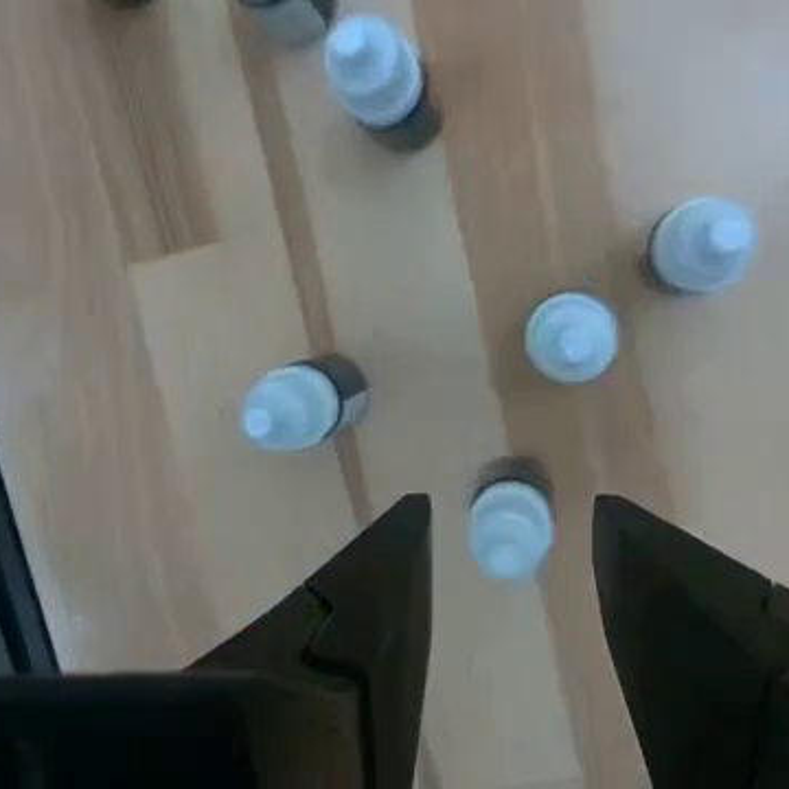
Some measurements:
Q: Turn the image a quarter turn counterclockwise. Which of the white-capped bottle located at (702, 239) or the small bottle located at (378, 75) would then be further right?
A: the white-capped bottle
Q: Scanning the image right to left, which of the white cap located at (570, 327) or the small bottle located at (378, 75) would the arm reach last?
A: the small bottle
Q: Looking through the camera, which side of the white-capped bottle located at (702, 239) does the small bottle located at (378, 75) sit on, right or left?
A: left
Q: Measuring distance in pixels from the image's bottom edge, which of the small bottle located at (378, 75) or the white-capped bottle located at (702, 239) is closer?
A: the white-capped bottle
